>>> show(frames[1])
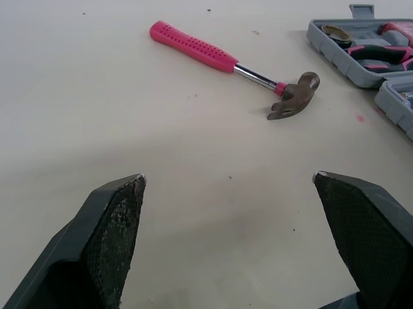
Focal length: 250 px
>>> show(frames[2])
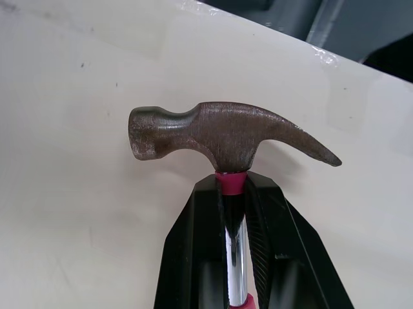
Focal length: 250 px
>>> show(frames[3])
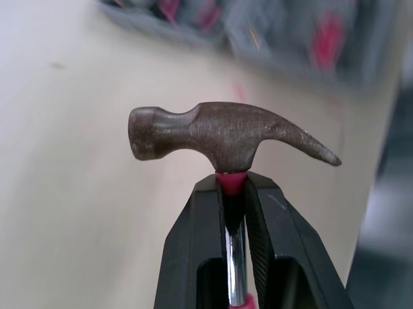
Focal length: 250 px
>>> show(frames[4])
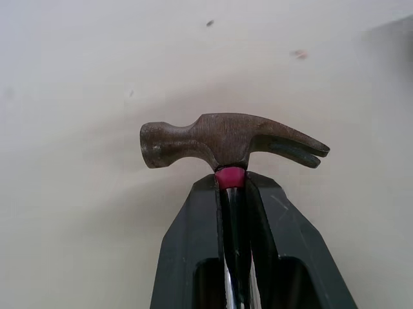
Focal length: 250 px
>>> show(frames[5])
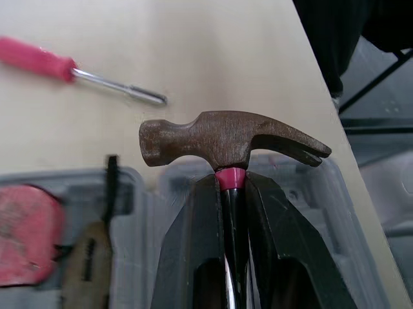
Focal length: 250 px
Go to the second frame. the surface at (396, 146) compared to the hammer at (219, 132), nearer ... The hammer at (219, 132)
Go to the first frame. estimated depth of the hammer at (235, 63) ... 24 centimeters
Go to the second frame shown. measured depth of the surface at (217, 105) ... 9 centimeters
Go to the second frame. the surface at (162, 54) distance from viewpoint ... 11 centimeters
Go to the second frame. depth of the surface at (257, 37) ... 11 centimeters
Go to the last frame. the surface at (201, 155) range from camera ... 10 centimeters
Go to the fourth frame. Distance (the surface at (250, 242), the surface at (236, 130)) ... 4 centimeters
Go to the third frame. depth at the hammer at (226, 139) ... 9 centimeters
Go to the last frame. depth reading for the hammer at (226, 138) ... 10 centimeters
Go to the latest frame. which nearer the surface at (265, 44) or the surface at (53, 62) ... The surface at (53, 62)
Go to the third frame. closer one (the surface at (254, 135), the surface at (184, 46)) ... The surface at (254, 135)
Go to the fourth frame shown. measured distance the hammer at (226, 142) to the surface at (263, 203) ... 3 centimeters
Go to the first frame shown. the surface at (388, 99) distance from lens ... 23 centimeters
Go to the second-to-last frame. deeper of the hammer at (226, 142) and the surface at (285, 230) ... The hammer at (226, 142)
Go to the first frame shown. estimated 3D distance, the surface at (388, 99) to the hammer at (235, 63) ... 14 centimeters
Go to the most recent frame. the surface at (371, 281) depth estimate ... 14 centimeters
